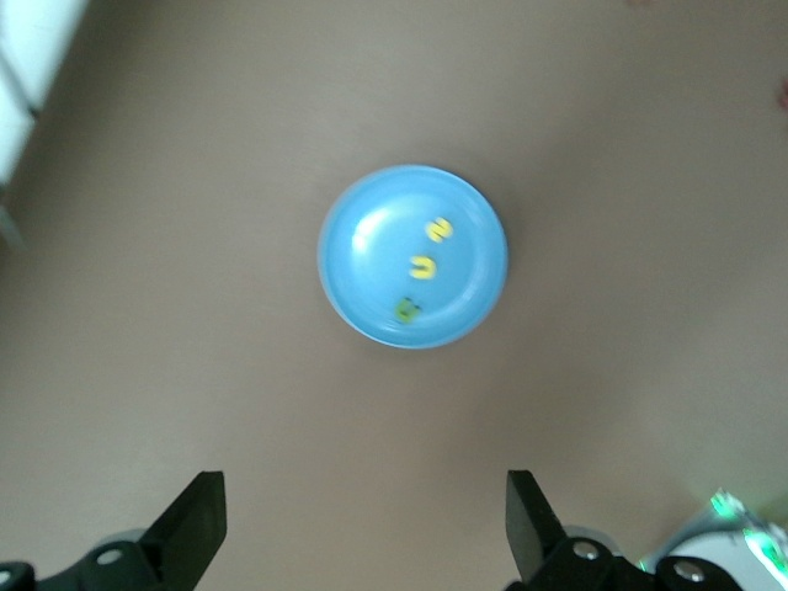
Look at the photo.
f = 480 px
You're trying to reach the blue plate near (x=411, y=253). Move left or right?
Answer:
Right
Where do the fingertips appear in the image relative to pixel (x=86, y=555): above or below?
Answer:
Above
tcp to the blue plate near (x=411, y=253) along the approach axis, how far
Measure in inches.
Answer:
14.4 inches
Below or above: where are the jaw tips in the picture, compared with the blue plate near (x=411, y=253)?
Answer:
Below
